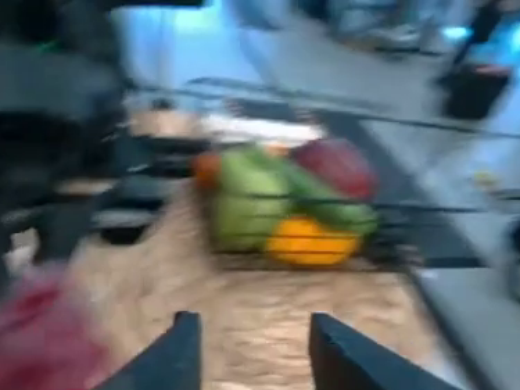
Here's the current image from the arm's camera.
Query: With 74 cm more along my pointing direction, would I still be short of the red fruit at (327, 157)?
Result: No
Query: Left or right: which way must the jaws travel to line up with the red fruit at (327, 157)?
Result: Right
